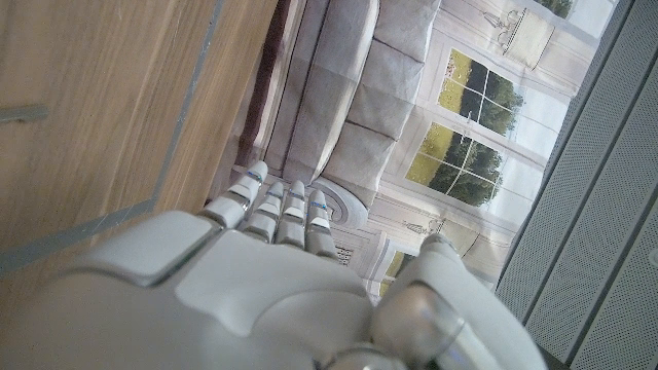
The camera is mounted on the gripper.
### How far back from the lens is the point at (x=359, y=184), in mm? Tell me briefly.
The distance between the lens and the point at (x=359, y=184) is 648 millimeters.

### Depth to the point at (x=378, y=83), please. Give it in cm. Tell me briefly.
Along the camera's viewing axis, the point at (x=378, y=83) is 57.9 centimeters out.

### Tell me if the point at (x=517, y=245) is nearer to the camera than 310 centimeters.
yes

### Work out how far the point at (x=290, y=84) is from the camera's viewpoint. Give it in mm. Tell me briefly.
The point at (x=290, y=84) sits 578 millimeters from the camera.

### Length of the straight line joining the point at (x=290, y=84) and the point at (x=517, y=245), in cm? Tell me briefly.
Going straight from the point at (x=290, y=84) to the point at (x=517, y=245) covers 146.4 centimeters.

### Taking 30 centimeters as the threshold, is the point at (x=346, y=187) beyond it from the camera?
yes

